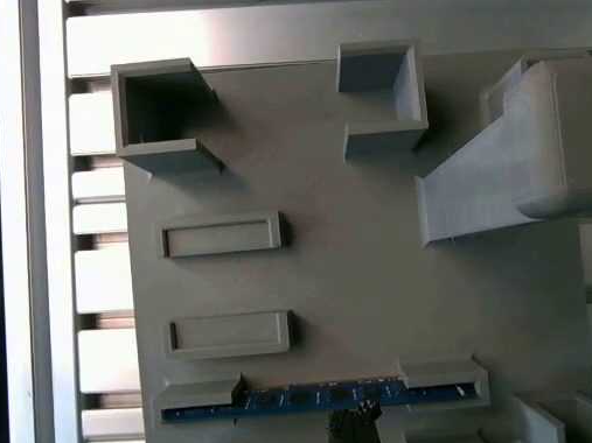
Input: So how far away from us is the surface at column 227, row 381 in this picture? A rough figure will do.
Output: approximately 21 centimeters
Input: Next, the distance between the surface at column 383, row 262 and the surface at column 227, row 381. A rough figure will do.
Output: approximately 9 centimeters
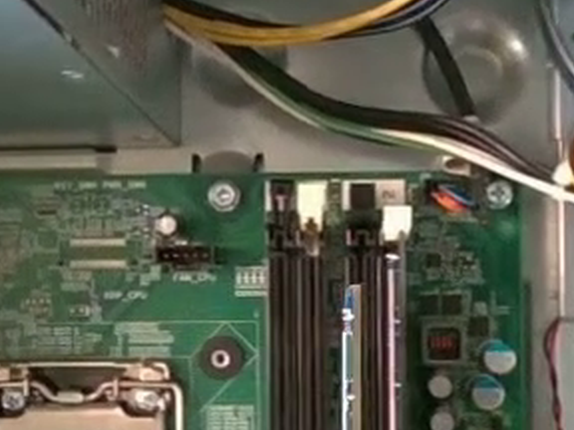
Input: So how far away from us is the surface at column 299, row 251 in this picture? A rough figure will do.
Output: approximately 21 centimeters
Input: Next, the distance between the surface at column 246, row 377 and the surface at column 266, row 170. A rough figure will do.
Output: approximately 6 centimeters
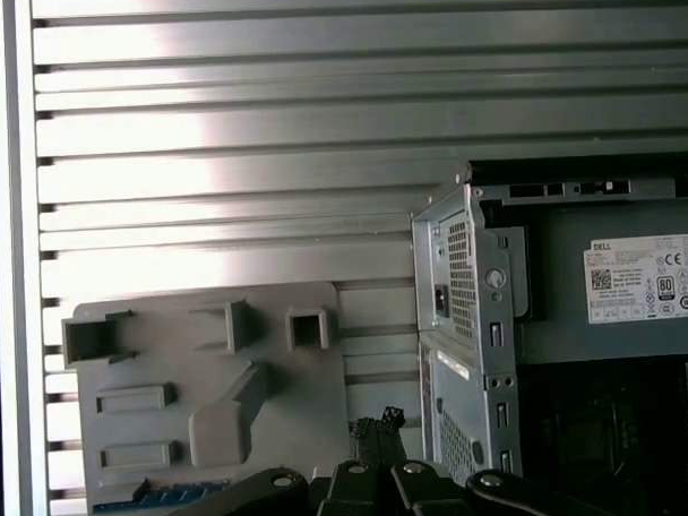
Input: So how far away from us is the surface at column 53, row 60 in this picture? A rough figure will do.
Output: approximately 38 centimeters
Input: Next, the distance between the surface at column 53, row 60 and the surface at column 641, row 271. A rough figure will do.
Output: approximately 47 centimeters
